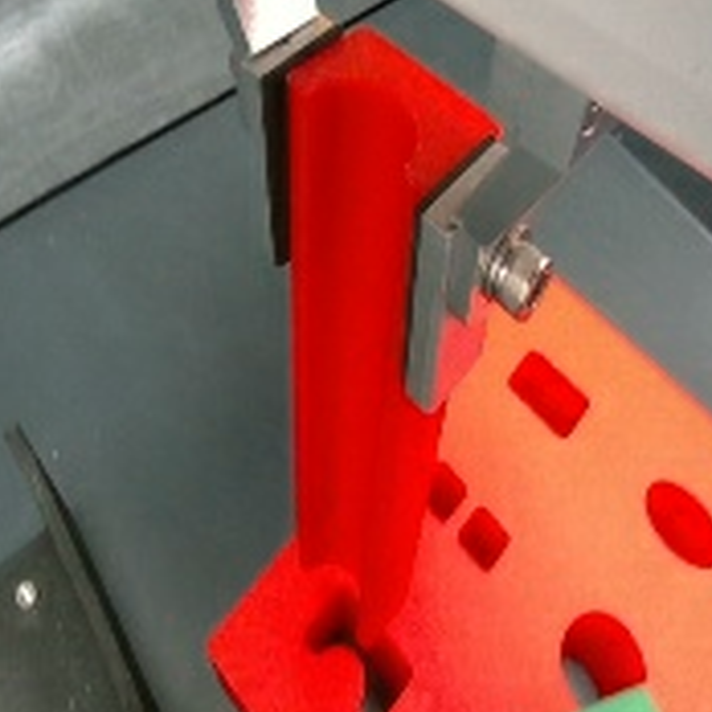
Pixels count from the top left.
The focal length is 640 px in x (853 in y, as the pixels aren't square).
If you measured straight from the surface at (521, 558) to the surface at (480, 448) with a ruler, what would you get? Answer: 0.043 m.
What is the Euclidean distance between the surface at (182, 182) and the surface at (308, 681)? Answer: 0.279 m.
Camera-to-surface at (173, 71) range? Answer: 0.449 m.
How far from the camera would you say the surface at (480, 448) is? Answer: 0.302 m.
